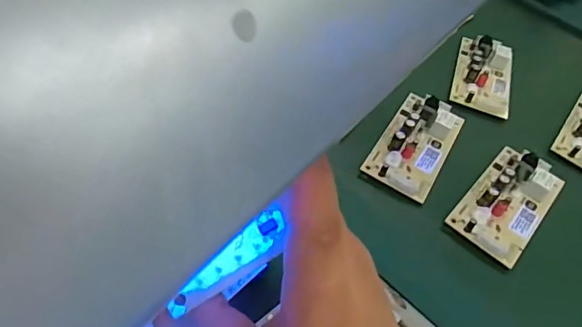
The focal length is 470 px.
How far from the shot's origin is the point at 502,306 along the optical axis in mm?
339

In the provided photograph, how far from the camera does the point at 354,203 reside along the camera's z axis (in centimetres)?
37.6

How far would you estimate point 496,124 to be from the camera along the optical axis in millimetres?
435

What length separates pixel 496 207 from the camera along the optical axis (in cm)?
36.0

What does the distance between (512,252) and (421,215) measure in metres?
0.067

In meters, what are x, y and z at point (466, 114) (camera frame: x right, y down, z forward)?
(0.162, -0.045, 0.435)

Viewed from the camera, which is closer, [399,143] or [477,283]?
[477,283]

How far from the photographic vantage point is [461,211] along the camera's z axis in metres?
0.360

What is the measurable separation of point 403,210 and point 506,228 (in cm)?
7.7

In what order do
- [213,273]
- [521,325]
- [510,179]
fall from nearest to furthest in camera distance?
1. [213,273]
2. [521,325]
3. [510,179]

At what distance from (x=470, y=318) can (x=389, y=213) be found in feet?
0.309

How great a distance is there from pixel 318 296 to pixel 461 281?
232 millimetres

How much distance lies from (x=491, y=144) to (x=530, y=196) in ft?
0.196

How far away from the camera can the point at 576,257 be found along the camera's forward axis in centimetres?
35.8

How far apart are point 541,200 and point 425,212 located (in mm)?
98

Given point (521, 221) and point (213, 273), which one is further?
point (521, 221)

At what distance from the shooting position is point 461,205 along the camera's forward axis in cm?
36.4

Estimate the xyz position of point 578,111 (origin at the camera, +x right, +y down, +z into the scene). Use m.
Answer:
(0.275, -0.049, 0.451)

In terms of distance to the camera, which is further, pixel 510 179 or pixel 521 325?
pixel 510 179

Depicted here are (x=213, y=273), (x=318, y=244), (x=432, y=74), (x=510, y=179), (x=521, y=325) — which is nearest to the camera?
(x=318, y=244)

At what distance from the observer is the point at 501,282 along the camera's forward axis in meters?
0.348

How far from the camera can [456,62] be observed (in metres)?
0.485

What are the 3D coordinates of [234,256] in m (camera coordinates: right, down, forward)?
(-0.021, 0.034, 0.174)
